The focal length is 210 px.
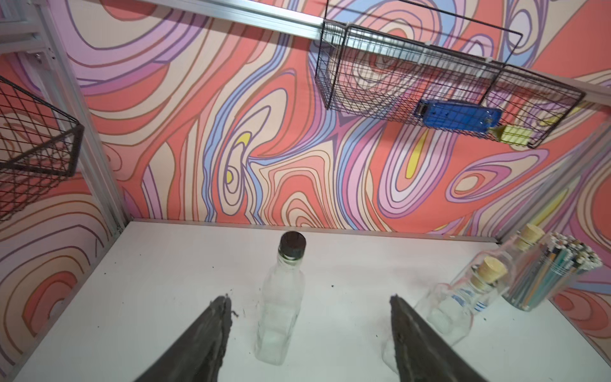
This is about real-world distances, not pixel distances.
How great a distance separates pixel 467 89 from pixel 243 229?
620 millimetres

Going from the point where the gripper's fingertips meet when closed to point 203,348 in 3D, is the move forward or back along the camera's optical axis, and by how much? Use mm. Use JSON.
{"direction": "back", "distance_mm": 21}

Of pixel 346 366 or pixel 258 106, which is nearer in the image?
pixel 346 366

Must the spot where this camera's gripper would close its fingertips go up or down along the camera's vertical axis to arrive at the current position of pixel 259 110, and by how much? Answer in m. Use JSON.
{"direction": "up", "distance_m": 0.205}

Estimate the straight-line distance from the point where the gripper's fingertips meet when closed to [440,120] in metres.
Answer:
0.337

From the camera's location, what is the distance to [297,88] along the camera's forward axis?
0.443 metres

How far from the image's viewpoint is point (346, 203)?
2.049ft

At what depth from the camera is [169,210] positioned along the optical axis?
567 millimetres

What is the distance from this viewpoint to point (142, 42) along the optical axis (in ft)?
1.205

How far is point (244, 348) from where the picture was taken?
37.9 cm

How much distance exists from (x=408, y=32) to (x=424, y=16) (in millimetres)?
34

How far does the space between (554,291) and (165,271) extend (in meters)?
0.871

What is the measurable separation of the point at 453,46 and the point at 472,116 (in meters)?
0.188

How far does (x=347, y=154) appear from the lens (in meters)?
0.539

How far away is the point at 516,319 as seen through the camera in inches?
20.16

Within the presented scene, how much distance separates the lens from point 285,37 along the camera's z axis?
39.1 cm

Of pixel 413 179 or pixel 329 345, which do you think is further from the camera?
pixel 413 179

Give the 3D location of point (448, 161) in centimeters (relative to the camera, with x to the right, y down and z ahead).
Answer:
(38.5, -6.6, 58.1)

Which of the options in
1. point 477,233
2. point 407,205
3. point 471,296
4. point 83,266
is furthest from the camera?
point 477,233

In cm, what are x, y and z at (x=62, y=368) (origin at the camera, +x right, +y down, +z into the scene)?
(-36.5, 25.3, 31.9)

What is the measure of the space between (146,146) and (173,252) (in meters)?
0.231

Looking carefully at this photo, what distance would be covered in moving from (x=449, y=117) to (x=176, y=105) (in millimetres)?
497

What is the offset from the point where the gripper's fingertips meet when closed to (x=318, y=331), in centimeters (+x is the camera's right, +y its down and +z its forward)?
(2.3, 21.5, 32.4)

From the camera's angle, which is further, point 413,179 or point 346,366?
point 413,179

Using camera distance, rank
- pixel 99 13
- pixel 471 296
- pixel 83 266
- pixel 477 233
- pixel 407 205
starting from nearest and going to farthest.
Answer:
pixel 471 296 → pixel 99 13 → pixel 83 266 → pixel 407 205 → pixel 477 233

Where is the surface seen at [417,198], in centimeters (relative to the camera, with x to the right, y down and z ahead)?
(33.0, 2.9, 63.9)

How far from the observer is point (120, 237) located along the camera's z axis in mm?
497
